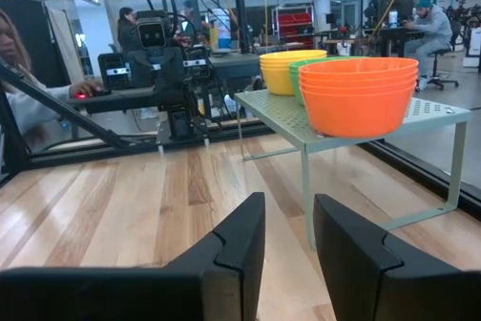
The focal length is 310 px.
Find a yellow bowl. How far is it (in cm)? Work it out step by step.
Location: (276, 77)
Endpoints: (277, 70), (277, 94)
Span in pixels = 94 − 70 = 24 px
Real span ≈ 4.1 cm
Distance = focal length × real span ÷ span in pixels = 310 × 4.1 ÷ 24 = 53.0 cm
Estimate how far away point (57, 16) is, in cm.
287.8
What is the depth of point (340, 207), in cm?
9.2
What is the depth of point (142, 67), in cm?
52.6
